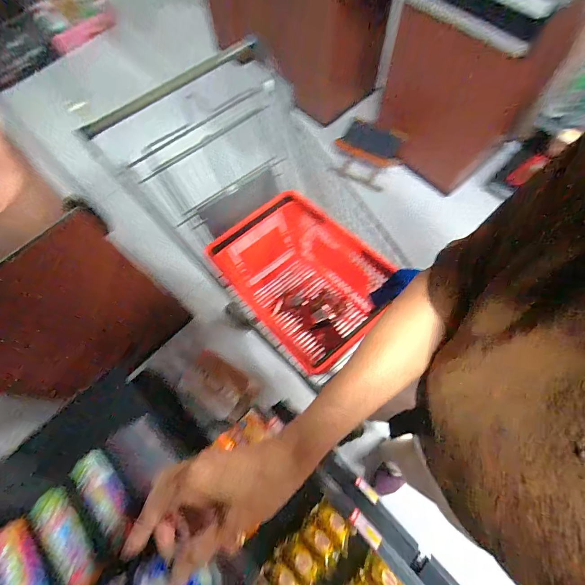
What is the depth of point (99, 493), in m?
0.344
